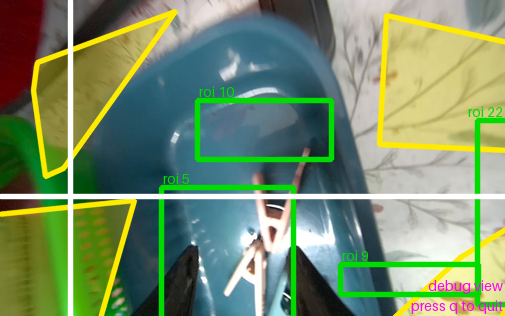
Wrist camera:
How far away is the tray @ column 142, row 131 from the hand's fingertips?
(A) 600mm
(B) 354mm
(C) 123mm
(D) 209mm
(C) 123mm
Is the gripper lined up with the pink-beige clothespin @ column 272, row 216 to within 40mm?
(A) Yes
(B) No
(A) Yes
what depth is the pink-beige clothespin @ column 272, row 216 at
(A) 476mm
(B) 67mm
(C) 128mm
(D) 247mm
(C) 128mm
